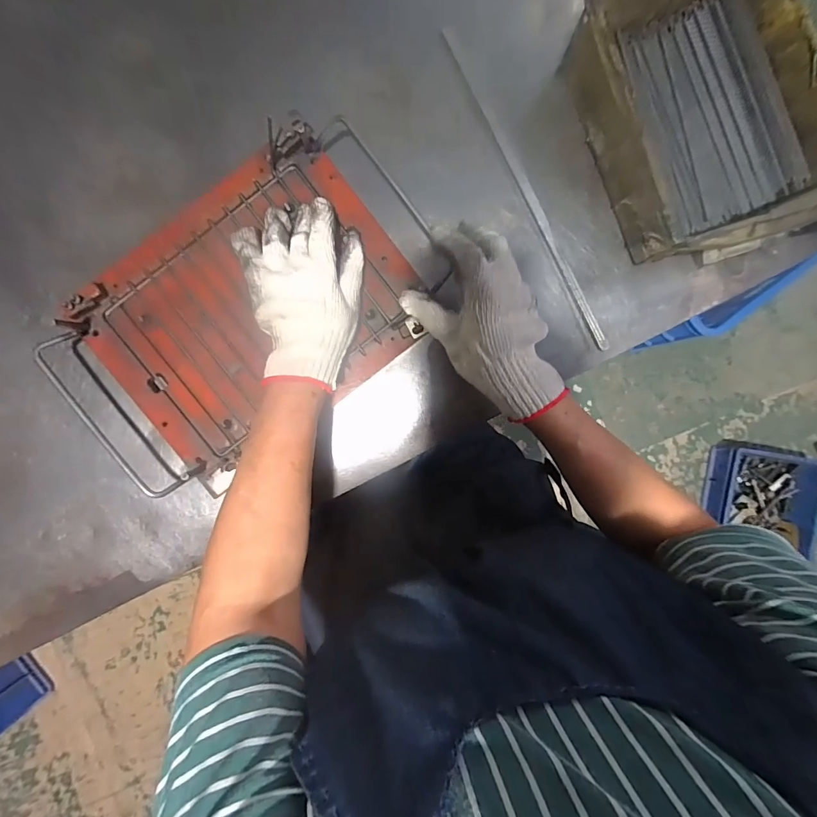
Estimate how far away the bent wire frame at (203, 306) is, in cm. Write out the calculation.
Opposite edges: (89, 430), (396, 184)
True size ~ 38.6 cm
Apparent size = sqrt((396 - 89)**2 + (430 - 184)**2) = 393 px
Focal length ~ 410 px
Distance = focal length * true size / apparent size = 410 * 38.6 / 393 = 40.3 cm
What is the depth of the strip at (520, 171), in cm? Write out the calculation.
Opposite edges: (446, 28), (605, 351)
True size ~ 37.2 cm
Apparent size = sqrt((605 - 446)**2 + (351 - 28)**2) = 360 px
Distance = focal length * true size / apparent size = 410 * 37.2 / 360 = 42.4 cm
